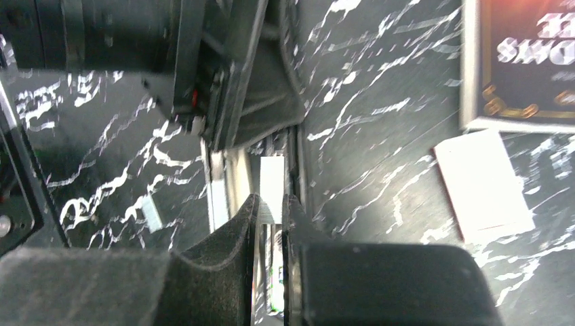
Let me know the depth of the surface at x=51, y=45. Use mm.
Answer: 111 mm
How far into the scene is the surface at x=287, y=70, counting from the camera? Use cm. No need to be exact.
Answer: 17 cm
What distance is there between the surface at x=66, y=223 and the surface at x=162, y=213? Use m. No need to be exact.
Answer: 0.11 m
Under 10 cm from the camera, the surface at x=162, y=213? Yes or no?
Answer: No
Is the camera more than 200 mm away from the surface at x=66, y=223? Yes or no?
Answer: Yes
